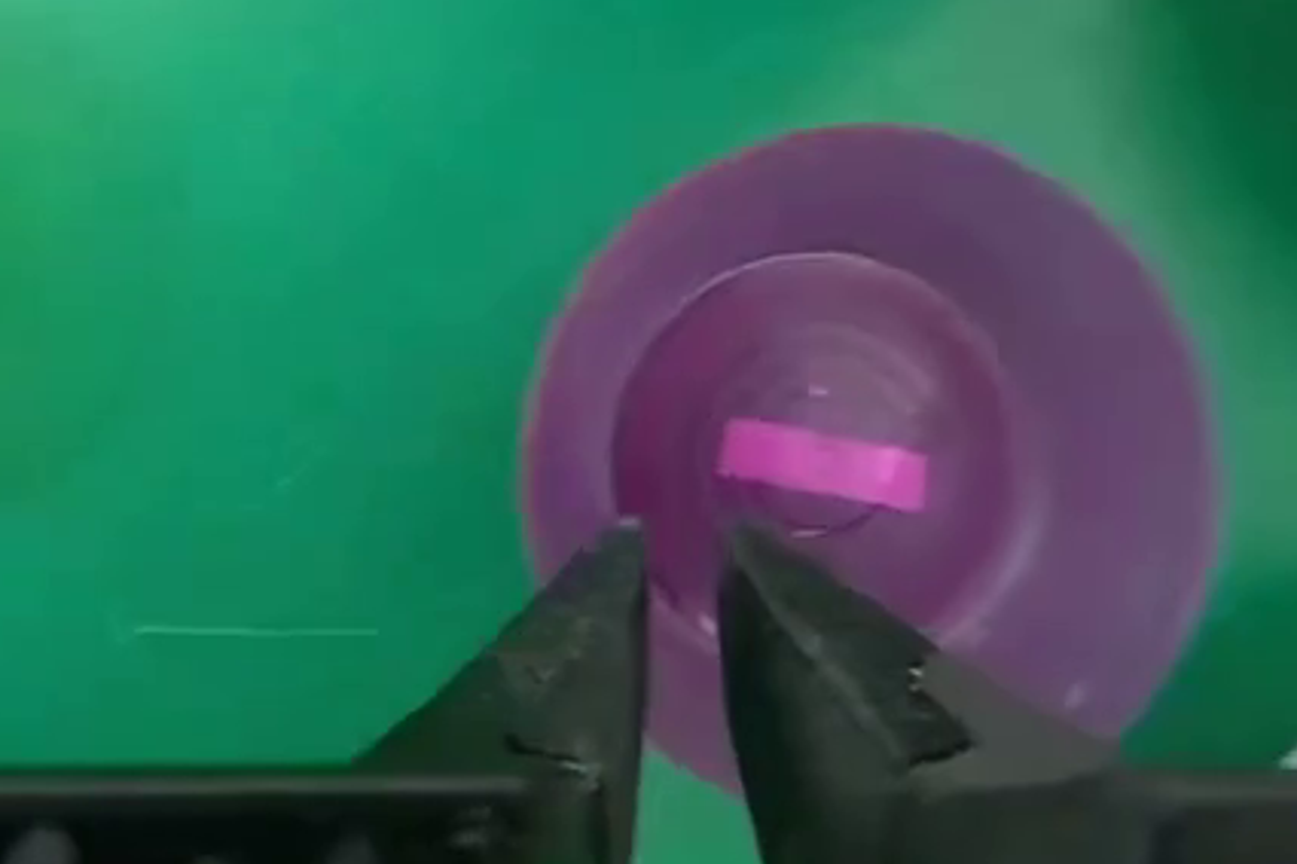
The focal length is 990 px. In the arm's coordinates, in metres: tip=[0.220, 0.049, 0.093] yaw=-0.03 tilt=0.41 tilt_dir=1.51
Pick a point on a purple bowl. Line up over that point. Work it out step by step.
Purple bowl: pixel (874, 453)
Going straight down, the gripper lands at: (634, 504)
Error right in the image ≈ 0.049 m
Error up in the image ≈ 0.011 m
Image right, in the arm's axes = (cos(yaw), sin(yaw)) = (cos(-0.03), sin(-0.03)) = (1.000, -0.030)
Image up, in the arm's axes = (-sin(yaw), cos(yaw)) = (0.030, 1.000)
Move = error right × image right + error up × image up = 0.049 × (1.000, -0.030) + 0.011 × (0.030, 1.000) = (0.049, 0.010) m
New position = tip + move = (0.220, 0.049) + (0.049, 0.010) = (0.269, 0.059) m
Distance to move = √(0.049² + 0.010²) = 0.050 m
Lined up to begin with (within 0.02 m)? 0.050 ≥ 0.02, so no
